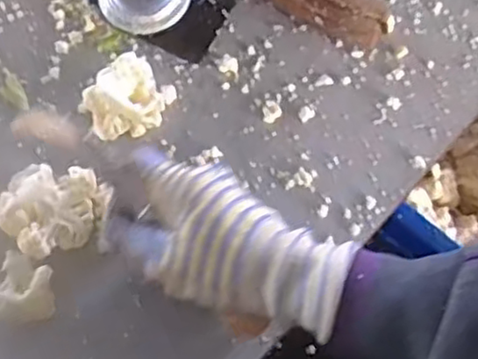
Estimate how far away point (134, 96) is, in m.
0.412
